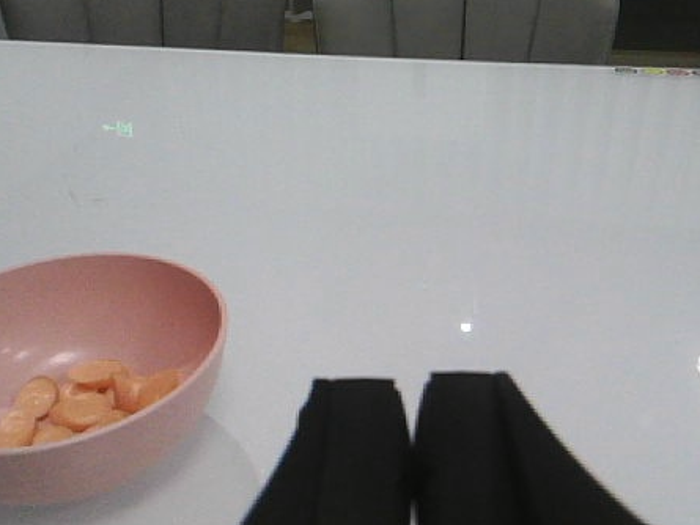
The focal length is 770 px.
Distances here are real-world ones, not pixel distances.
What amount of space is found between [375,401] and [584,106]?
26.81 inches

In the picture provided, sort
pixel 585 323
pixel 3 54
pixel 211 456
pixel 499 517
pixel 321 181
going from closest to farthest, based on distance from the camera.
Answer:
pixel 499 517, pixel 211 456, pixel 585 323, pixel 321 181, pixel 3 54

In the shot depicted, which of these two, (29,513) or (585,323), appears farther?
(585,323)

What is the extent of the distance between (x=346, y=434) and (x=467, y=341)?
31.7 cm

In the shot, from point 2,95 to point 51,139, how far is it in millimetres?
141

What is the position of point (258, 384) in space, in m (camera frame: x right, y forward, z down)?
(-0.044, 0.386, 0.059)

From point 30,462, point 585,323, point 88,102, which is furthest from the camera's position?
point 88,102

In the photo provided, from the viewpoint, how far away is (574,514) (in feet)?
0.276

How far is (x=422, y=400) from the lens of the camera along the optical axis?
0.116 metres

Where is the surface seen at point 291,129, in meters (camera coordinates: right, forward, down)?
(-0.051, 0.683, -0.117)

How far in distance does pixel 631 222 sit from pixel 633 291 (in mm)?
90

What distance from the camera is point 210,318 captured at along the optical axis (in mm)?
352

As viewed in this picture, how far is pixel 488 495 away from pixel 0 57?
0.900 m

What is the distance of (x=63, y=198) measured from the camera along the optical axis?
565 millimetres

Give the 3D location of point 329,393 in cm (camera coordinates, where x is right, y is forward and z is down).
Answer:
(-0.3, 11.4, 1.9)

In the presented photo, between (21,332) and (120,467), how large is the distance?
0.349 ft

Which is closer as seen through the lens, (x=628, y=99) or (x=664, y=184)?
(x=664, y=184)

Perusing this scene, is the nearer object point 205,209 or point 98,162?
point 205,209

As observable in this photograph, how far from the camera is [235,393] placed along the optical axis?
1.247 feet

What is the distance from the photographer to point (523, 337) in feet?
1.373

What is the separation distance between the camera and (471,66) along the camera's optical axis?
0.846m

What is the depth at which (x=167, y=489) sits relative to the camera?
1.088ft

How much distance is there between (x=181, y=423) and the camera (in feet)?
1.023
